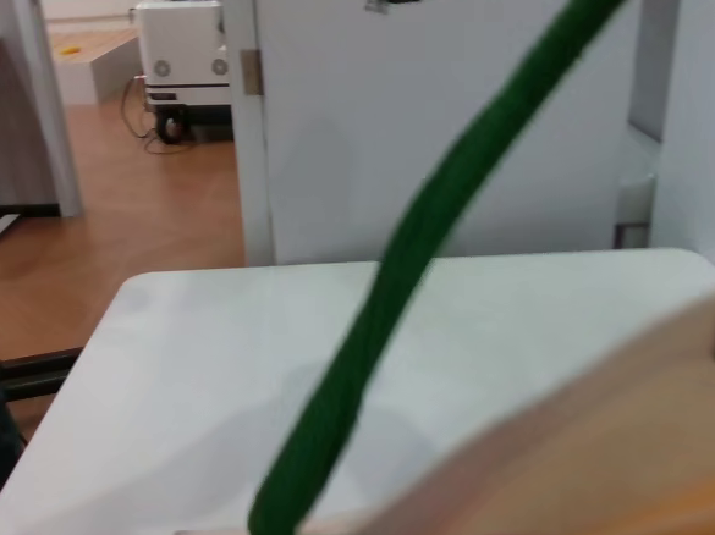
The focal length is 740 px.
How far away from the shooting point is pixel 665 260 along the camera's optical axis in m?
0.857

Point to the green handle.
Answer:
(372, 362)

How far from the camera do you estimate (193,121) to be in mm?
3863

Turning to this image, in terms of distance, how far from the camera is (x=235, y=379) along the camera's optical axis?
672 millimetres

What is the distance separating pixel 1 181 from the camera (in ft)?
9.607

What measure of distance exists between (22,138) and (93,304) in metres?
0.970

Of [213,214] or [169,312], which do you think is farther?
[213,214]

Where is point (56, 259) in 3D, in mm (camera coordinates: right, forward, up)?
(-1051, 2604, 27)

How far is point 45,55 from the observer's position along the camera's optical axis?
279.5cm

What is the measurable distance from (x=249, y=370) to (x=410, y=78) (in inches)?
15.42

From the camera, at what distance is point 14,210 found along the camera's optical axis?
2.967m

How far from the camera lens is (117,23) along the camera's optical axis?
458.5cm

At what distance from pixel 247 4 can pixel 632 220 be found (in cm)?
55.4

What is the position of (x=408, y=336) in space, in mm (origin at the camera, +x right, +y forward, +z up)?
(50, 725, -68)

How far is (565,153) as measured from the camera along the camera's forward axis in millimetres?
895

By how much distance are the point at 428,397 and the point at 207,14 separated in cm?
342.2

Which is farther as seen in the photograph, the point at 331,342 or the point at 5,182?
the point at 5,182

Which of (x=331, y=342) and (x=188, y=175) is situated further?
(x=188, y=175)
